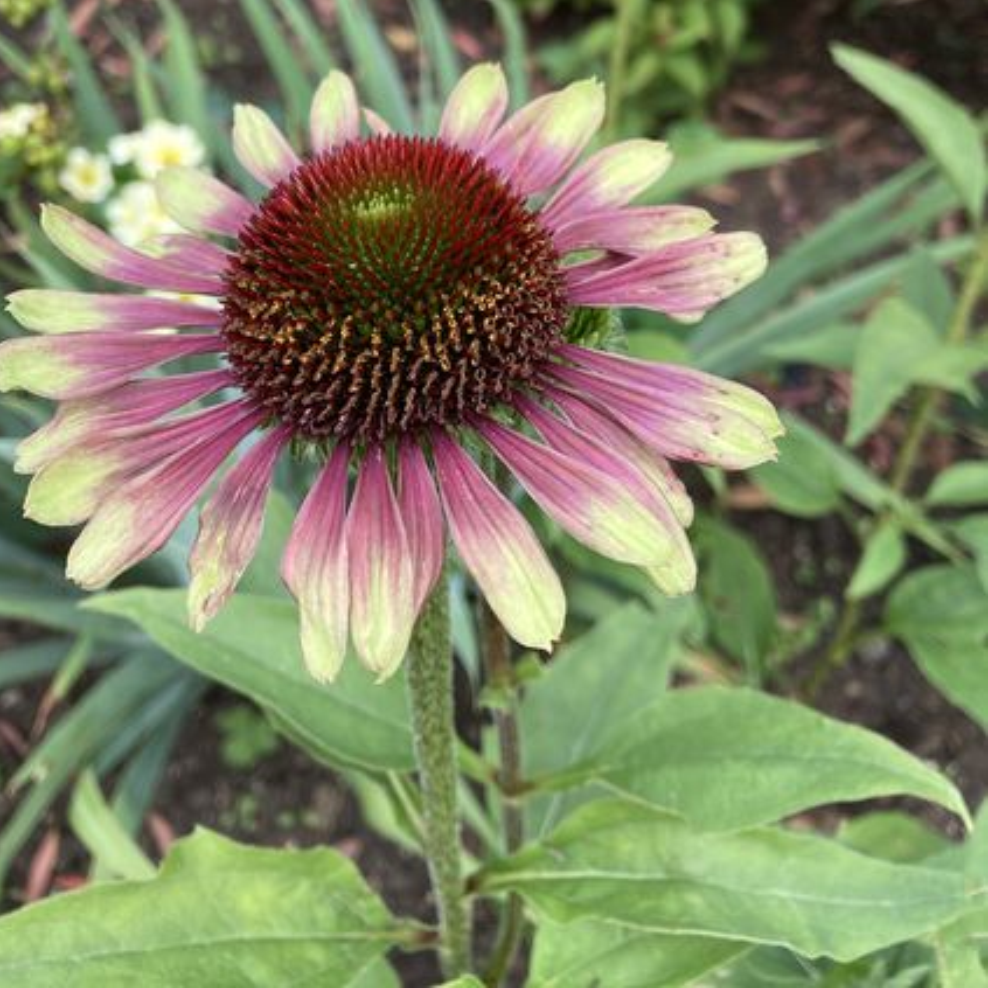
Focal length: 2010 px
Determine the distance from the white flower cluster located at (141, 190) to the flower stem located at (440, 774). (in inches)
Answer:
8.4in
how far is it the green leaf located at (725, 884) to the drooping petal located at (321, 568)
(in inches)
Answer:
3.2in
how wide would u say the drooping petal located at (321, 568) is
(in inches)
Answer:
0.3in
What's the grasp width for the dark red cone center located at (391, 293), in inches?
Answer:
1.5in
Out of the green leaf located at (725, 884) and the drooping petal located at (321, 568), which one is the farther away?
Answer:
The green leaf
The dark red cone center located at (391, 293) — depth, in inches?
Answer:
10.0in
